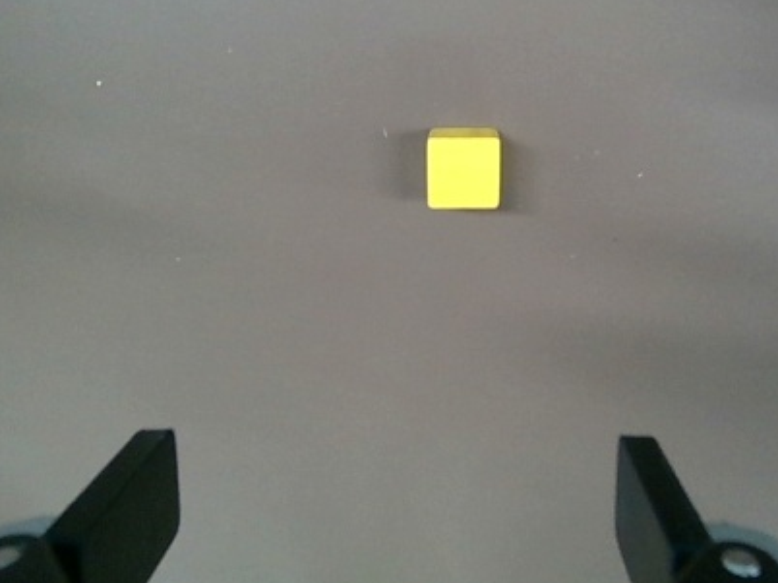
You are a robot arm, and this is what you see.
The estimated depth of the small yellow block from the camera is 20.3 inches.
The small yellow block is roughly 2.0 inches across.
